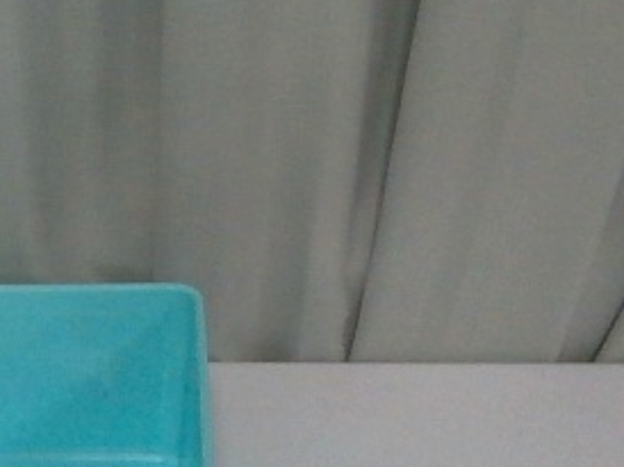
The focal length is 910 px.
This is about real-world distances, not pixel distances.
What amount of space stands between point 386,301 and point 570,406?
127 mm

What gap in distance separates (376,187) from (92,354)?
0.572 feet

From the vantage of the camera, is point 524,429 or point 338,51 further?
point 524,429

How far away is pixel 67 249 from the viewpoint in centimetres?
49.1

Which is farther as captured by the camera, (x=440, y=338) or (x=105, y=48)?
(x=440, y=338)

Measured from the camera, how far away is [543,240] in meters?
0.52

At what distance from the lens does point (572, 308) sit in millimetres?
559

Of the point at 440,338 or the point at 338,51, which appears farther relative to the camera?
the point at 440,338

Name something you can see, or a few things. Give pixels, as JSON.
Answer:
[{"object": "teal bin", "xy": [187, 422]}]

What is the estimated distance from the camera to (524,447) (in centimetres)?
51.8

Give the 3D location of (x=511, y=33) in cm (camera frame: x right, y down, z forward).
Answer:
(9.1, -9.3, 45.0)

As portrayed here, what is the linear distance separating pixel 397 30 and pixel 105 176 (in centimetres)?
16.4

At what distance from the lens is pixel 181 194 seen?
47.3 cm

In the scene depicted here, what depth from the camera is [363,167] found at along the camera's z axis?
19.09 inches

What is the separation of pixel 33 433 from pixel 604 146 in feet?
1.07

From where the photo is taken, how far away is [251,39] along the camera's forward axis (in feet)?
1.42

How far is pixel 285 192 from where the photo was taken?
482mm

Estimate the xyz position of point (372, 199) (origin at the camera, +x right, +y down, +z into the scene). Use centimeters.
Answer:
(3.1, -1.8, 49.8)
